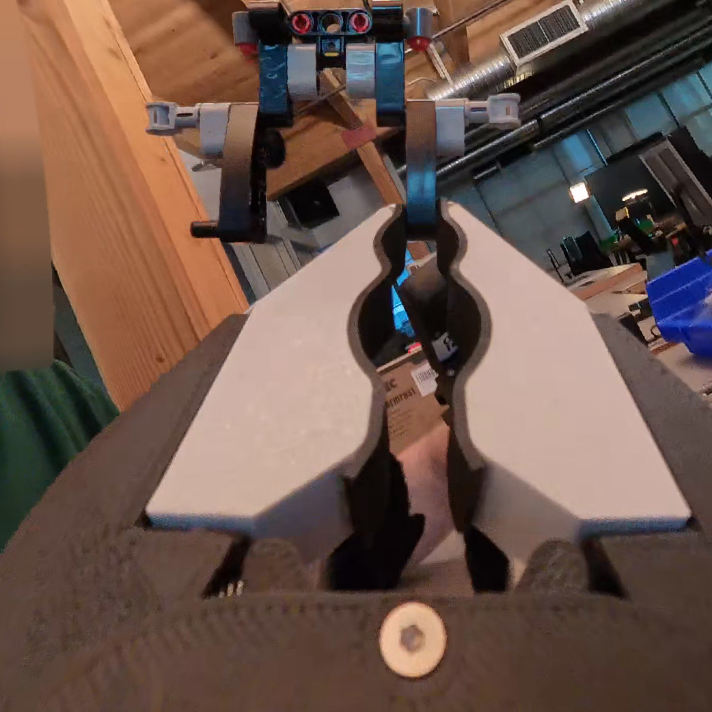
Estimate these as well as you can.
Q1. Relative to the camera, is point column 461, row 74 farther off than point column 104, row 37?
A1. Yep.

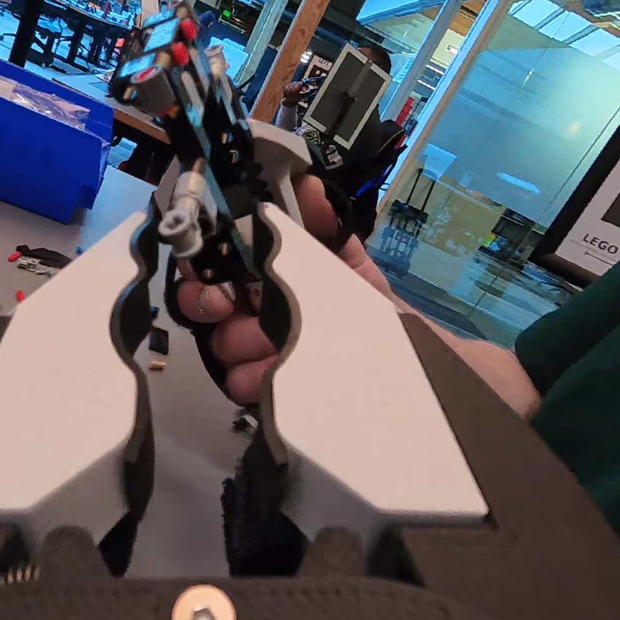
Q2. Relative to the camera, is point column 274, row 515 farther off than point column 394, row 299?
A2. Nope.

